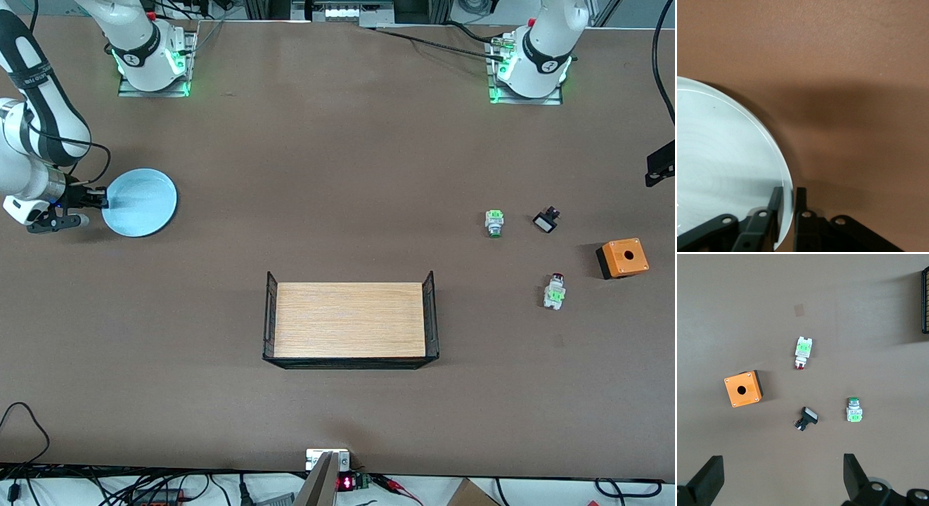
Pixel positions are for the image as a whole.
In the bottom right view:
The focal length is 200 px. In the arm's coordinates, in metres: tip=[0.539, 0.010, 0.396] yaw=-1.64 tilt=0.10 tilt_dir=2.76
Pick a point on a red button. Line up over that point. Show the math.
Red button: pixel (802, 352)
Where the gripper would land: (798, 378)
Error right in the image ≈ 0.014 m
Error up in the image ≈ 0.072 m
Image right, in the arm's axes = (cos(yaw), sin(yaw)) = (cos(-1.64), sin(-1.64)) = (-0.069, -0.998)
Image up, in the arm's axes = (-sin(yaw), cos(yaw)) = (0.998, -0.069)
Move = error right × image right + error up × image up = 0.014 × (-0.069, -0.998) + 0.072 × (0.998, -0.069) = (0.071, -0.019) m
Target = tip + move = (0.539, 0.010) + (0.071, -0.019) = (0.610, -0.009) m
Length of the move = √(0.071² + (-0.019)²) = 0.073 m
Lined up already (within 0.02 m)? 0.073 ≥ 0.02, so no
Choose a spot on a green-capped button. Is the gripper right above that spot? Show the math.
Green-capped button: pixel (854, 410)
Where the gripper would land: (798, 378)
Error right in the image ≈ 0.151 m
Error up in the image ≈ -0.086 m
Image right, in the arm's axes = (cos(yaw), sin(yaw)) = (cos(-1.64), sin(-1.64)) = (-0.069, -0.998)
Image up, in the arm's axes = (-sin(yaw), cos(yaw)) = (0.998, -0.069)
Move = error right × image right + error up × image up = 0.151 × (-0.069, -0.998) + (-0.086) × (0.998, -0.069) = (-0.096, -0.145) m
Target = tip + move = (0.539, 0.010) + (-0.096, -0.145) = (0.443, -0.135) m
Length of the move = √((-0.096)² + (-0.145)²) = 0.174 m
Lined up (within 0.02 m)? 0.174 ≥ 0.02, so no
